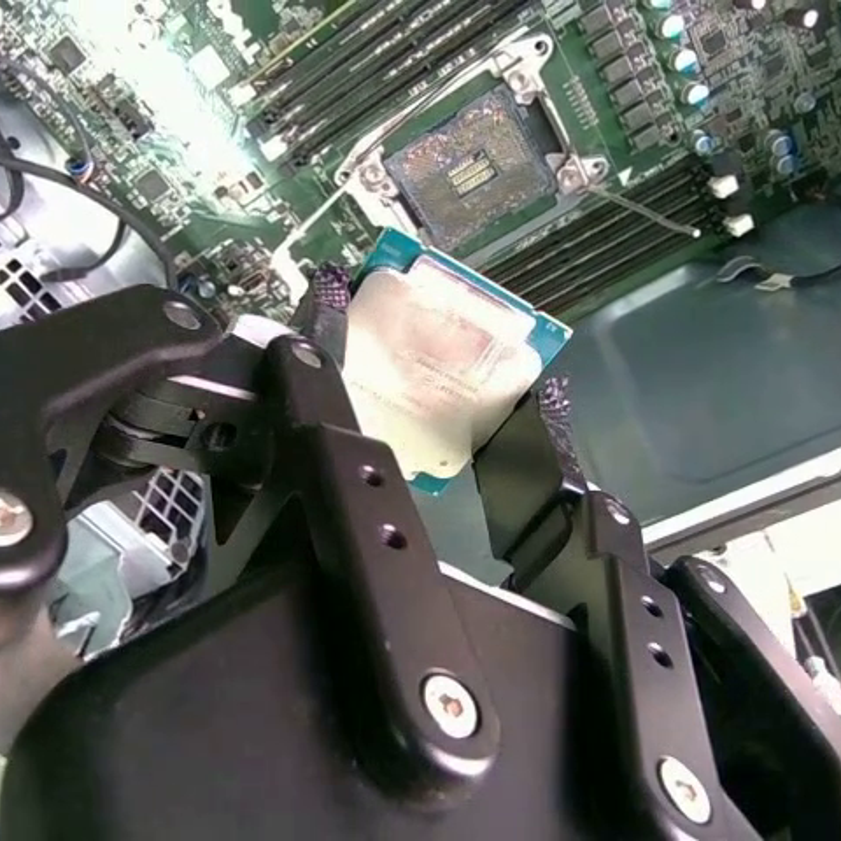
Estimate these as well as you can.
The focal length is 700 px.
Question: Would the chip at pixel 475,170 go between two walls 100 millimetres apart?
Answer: yep

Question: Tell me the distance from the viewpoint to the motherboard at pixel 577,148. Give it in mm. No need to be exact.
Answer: 294 millimetres

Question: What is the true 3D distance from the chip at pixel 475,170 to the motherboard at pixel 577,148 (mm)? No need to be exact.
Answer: 44 millimetres

